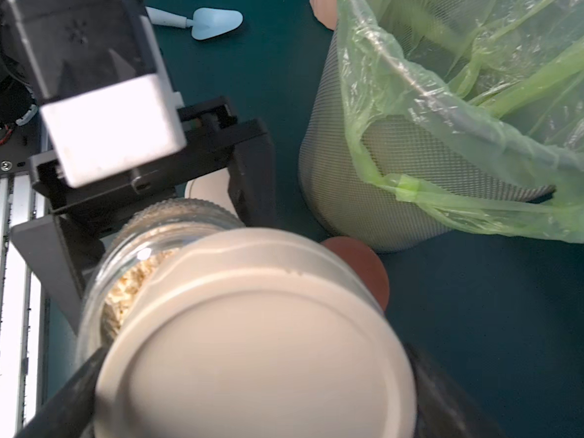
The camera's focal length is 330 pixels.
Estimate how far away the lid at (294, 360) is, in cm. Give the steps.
Real span ≈ 7.1 cm
Edges: (106, 360), (407, 360)
Apparent span = 407 − 106 = 301 px
Depth = focal length × real span ÷ apparent span = 330 × 7.1 ÷ 301 = 7.8 cm
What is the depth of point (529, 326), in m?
0.423
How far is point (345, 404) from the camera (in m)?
0.081
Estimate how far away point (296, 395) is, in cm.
8.1
